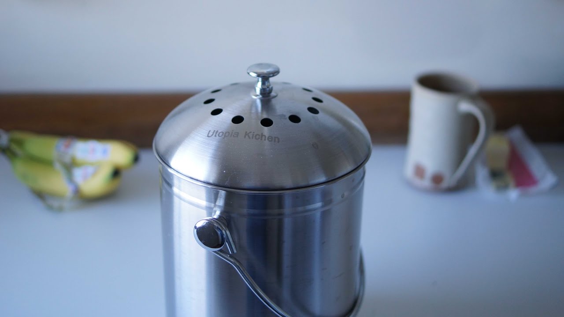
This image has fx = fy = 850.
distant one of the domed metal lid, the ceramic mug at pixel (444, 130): The ceramic mug.
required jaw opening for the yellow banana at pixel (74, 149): 29 millimetres.
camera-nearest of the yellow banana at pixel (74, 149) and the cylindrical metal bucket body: The cylindrical metal bucket body.
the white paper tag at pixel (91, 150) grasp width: 25 millimetres.
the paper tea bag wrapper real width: 78 millimetres.
